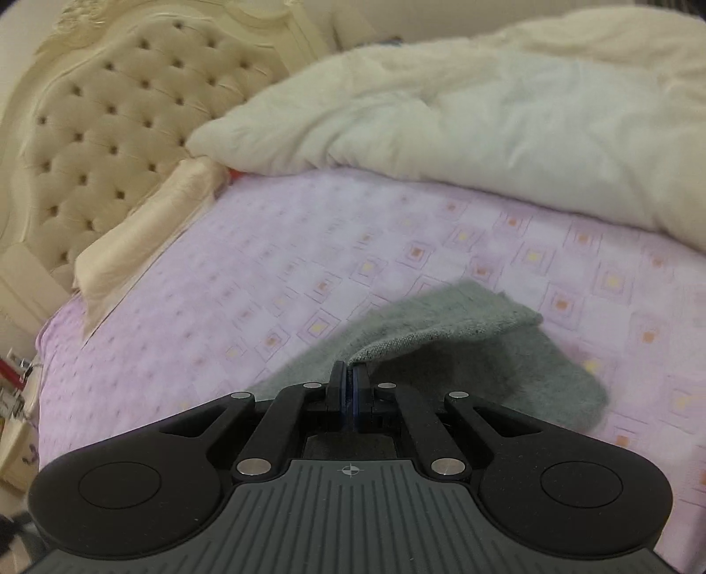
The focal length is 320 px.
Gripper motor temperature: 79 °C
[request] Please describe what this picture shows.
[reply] A black gripper is positioned before a grey cloth on a bed with a patterned lilac sheet, a bunched pale duvet, a pillow and a tufted cream headboard.
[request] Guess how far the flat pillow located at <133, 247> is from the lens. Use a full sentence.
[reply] The estimated depth of the flat pillow located at <133, 247> from the camera is 74 centimeters.
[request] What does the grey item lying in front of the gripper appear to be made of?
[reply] Soft fabric
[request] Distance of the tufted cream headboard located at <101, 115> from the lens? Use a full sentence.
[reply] The camera's distance to the tufted cream headboard located at <101, 115> comes out to 80 centimeters.
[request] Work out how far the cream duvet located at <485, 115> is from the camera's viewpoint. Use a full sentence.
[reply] From the viewpoint of this photo, the cream duvet located at <485, 115> is 34 centimeters away.
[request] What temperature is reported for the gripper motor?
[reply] 79 °C
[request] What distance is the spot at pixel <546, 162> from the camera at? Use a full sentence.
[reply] The depth of the spot at pixel <546, 162> is 27 centimeters.
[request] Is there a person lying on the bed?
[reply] No
